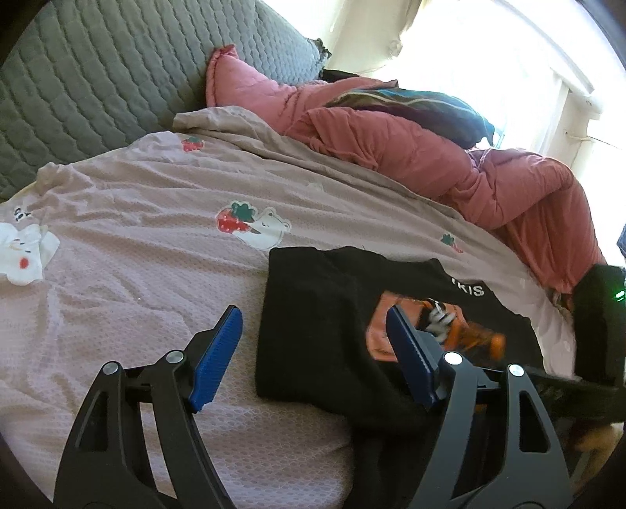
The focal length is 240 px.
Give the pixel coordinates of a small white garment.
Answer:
(24, 251)

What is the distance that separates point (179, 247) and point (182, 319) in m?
0.09

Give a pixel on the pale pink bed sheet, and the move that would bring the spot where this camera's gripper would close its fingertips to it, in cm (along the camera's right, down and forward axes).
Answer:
(137, 274), offset (-15.4, -1.3, 4.0)

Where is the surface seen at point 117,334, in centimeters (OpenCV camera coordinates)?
(-13.9, 6.1, 12.2)

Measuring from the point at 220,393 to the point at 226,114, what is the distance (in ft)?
1.76

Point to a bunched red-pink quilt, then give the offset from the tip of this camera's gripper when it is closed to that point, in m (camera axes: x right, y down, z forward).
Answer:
[470, 168], offset (0.423, -0.251, 0.390)

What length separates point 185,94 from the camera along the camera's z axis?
1.568ft

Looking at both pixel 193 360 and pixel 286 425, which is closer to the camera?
pixel 193 360

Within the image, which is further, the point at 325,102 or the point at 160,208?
the point at 325,102

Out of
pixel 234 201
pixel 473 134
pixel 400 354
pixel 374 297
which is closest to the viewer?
pixel 400 354

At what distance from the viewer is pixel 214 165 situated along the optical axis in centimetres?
36.2

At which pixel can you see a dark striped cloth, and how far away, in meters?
(423, 106), 0.529 meters

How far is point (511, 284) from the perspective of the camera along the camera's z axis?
1.430 feet

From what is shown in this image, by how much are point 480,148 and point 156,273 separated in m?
0.89

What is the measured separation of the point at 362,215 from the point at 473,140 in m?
0.51

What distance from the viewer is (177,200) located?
26.8cm

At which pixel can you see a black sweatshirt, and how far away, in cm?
(313, 313), 16.9 cm

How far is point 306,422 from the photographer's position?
122 mm

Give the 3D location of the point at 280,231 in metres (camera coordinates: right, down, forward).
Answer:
(-0.040, -0.023, 0.299)

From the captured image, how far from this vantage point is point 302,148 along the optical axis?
517 millimetres

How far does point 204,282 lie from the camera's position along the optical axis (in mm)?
198

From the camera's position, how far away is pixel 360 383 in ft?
0.44

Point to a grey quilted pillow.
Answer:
(98, 78)
